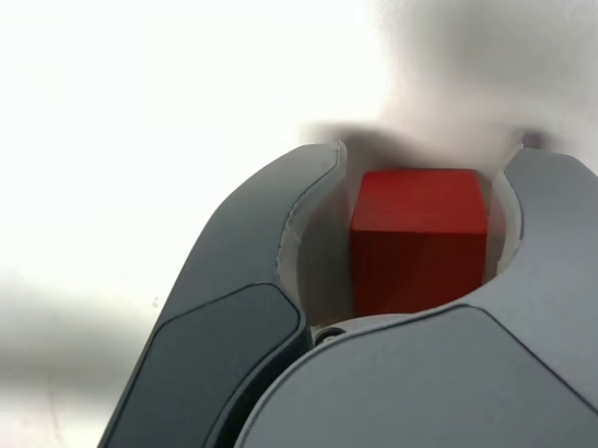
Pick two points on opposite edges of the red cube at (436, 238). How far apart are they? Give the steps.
True size: about 3.7 cm
Edge pixels: (351, 245), (485, 235)
Apparent size = sqrt((485 - 351)^2 + (245 - 235)^2) = 134 px
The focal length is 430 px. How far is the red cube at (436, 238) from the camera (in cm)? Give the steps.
Depth = focal length * true size / apparent size = 430 * 3.7 / 134 = 11.9 cm
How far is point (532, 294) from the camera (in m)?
0.064
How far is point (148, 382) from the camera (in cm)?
6.3
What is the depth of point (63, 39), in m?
0.162
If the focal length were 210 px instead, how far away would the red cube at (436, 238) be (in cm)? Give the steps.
Depth = focal length * true size / apparent size = 210 * 3.7 / 134 = 5.8 cm
